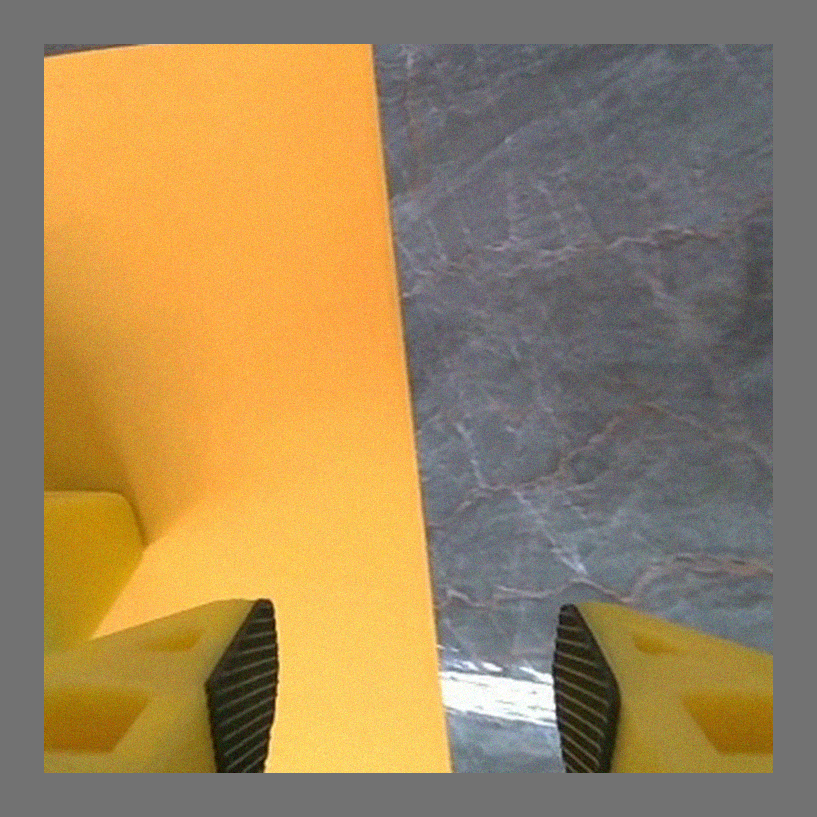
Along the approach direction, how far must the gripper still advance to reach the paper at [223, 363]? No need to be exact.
3 inches.
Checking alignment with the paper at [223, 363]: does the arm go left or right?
Left.
